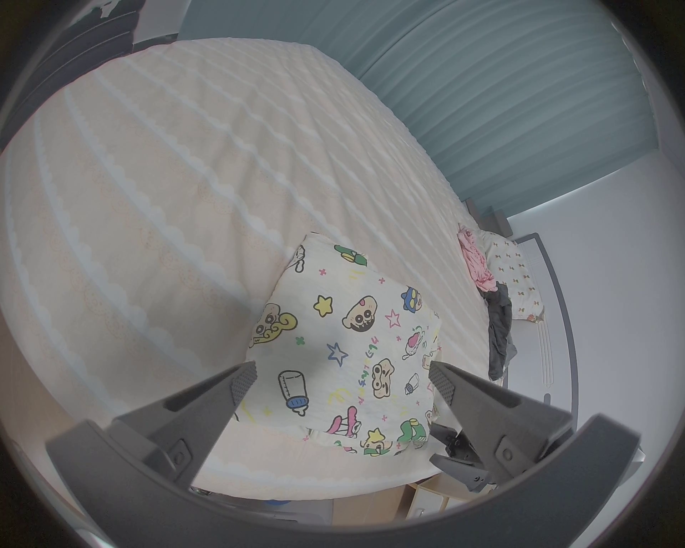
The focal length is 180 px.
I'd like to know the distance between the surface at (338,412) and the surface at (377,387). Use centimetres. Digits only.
6.6
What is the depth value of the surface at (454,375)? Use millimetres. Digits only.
70
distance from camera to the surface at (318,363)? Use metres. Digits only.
0.159
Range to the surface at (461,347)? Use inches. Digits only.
17.7
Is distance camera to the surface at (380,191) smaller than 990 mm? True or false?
True
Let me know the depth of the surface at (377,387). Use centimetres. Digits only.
19.5
